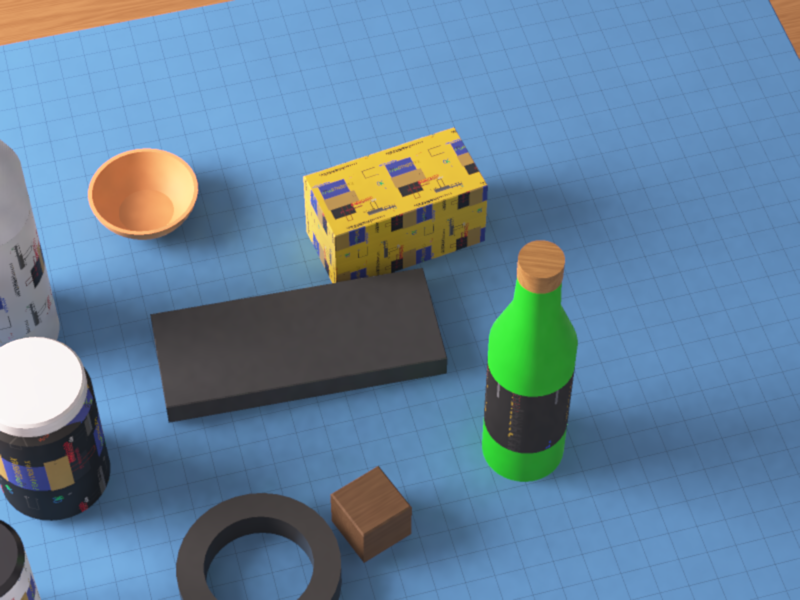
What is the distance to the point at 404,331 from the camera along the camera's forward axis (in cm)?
150.1

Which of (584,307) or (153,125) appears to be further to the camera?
(153,125)

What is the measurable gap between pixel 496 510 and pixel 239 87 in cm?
44.9

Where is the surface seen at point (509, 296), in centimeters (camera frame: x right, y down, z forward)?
(8.4, -0.3, 154.6)

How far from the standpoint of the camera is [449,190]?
4.973 ft

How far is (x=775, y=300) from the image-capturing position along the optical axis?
5.067ft

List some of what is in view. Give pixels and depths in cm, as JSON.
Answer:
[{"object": "bowl", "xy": [143, 193], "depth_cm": 159.9}, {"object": "box", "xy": [396, 207], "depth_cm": 150.6}]

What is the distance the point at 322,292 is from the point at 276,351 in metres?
0.063

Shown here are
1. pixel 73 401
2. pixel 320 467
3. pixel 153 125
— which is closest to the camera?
pixel 73 401

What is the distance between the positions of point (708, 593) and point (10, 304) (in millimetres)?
535

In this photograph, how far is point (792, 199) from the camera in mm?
1601

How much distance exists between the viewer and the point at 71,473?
1.385m

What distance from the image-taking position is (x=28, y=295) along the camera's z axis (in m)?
1.447

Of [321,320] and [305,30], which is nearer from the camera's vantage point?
[321,320]

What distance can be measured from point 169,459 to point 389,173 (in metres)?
0.273

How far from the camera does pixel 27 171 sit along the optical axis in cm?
161.7

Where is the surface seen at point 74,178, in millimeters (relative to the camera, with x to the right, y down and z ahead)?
(-261, -98, 1612)

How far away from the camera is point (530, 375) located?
1.338m
